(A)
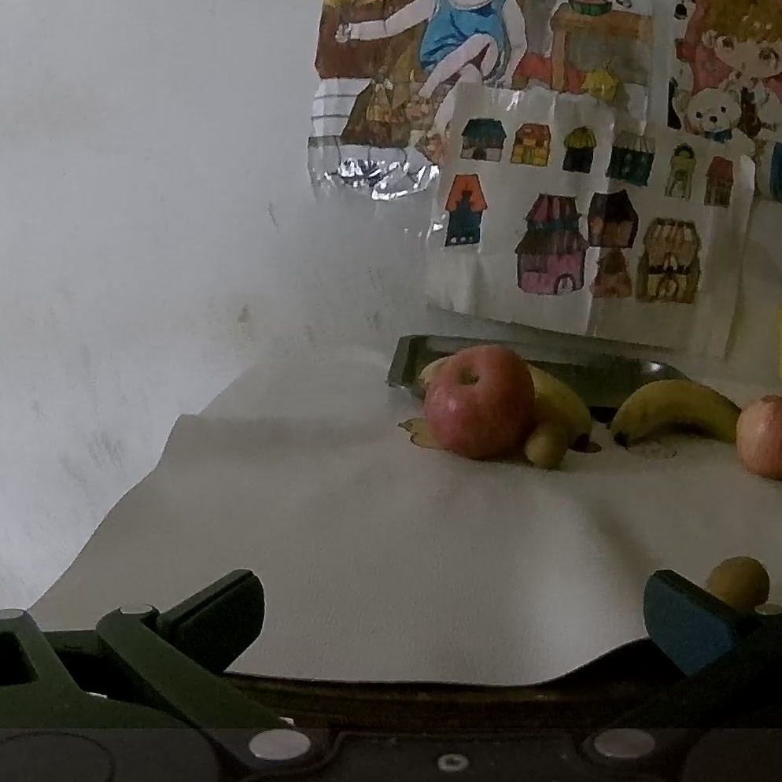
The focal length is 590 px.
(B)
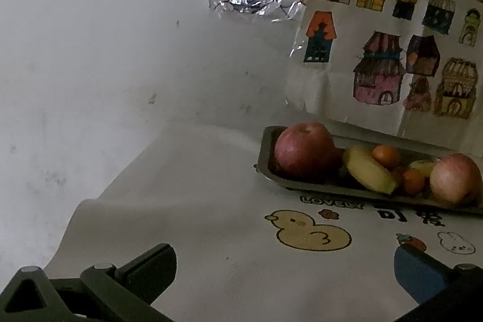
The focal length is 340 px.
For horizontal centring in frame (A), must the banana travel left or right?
Left.

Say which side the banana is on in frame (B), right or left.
Right.

